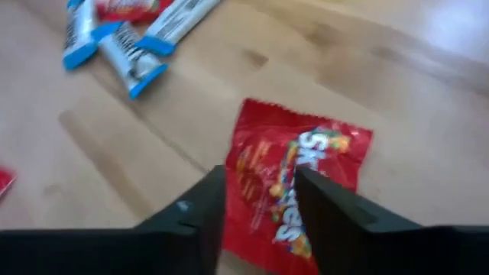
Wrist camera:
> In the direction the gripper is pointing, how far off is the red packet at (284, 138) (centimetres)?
About 3.2 cm, forward only.
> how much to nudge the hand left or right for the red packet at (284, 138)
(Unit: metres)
Probably 0.013 m right.
